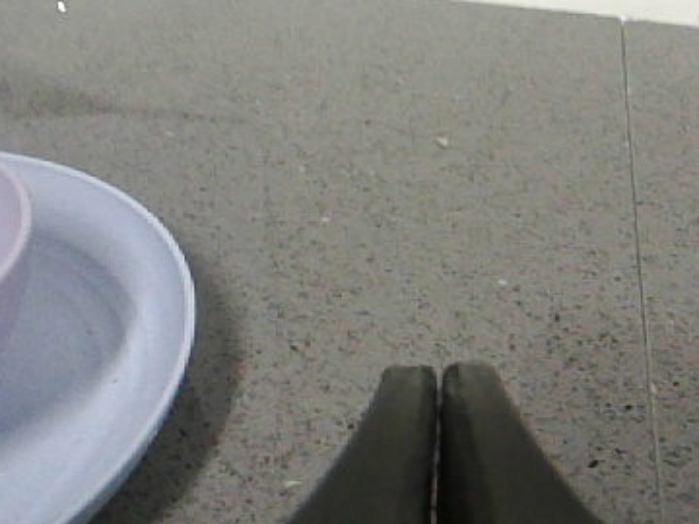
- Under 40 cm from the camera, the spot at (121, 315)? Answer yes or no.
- yes
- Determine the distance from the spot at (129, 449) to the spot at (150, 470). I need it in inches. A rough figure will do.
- 1 in
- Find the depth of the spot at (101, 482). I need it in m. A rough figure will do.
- It's about 0.26 m away.
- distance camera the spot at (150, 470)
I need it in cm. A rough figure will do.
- The depth is 29 cm.
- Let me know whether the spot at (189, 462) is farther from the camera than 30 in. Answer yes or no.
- no
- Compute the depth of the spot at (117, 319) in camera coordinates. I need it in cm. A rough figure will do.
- The spot at (117, 319) sits about 33 cm away.
